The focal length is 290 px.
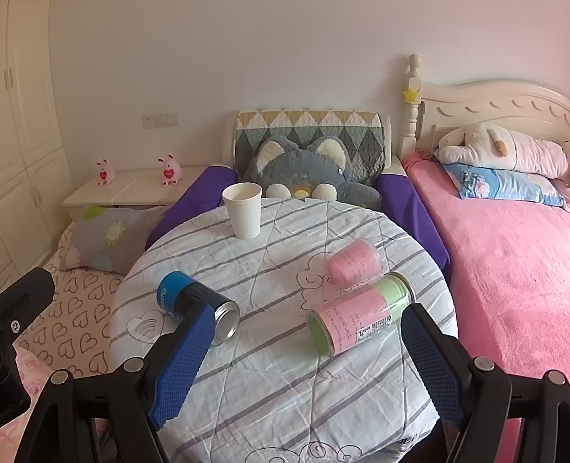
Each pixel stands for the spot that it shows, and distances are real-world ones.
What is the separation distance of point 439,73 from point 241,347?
1.410m

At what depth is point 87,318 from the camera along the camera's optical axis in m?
0.900

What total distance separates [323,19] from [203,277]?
123.6 cm

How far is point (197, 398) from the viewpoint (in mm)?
288

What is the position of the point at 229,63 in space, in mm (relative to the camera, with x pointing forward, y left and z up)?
(1230, 289, 832)

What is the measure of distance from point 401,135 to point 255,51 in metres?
0.822

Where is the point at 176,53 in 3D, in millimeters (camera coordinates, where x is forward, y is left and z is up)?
(1214, 586, 929)

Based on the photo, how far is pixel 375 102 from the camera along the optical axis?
123.4cm

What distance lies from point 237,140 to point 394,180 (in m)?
0.705

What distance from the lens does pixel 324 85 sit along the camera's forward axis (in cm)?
123.3

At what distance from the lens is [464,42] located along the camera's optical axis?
95.4cm

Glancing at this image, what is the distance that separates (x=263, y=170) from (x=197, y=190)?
0.915ft

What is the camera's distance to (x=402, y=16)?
95.9 cm

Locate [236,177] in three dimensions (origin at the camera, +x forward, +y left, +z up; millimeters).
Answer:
(1253, 216, 238)

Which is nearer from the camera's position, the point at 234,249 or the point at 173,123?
the point at 234,249

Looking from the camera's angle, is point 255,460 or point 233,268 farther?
point 233,268

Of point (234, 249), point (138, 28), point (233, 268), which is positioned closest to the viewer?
point (233, 268)

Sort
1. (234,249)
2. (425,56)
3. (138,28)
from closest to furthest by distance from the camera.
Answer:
1. (234,249)
2. (425,56)
3. (138,28)

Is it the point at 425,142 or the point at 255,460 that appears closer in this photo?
the point at 255,460

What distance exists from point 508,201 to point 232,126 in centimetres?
126.0

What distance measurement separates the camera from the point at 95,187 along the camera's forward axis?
147.9 cm

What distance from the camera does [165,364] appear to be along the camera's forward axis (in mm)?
77

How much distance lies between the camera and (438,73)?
1.078m
